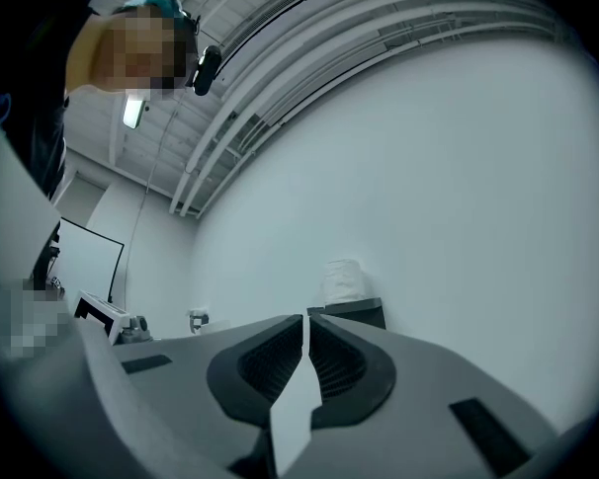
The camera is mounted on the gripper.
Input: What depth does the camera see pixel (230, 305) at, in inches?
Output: 30.0 in
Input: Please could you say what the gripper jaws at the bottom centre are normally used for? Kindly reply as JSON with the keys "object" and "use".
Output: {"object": "gripper jaws", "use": "grasping and holding objects"}
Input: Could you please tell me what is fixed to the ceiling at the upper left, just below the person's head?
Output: It is a lit ceiling light.
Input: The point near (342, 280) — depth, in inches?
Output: 12.6 in
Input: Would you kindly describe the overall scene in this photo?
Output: This is a wide-angle view of an indoor room with pale walls and exposed pipes running along the ceiling. A grey and black gripper fills the lower part of the view, and a person with a blurred-out face leans in from one side. Some equipment and a rounded white object on a dark base can be seen further back.
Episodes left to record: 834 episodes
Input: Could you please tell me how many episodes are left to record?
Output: 834 episodes
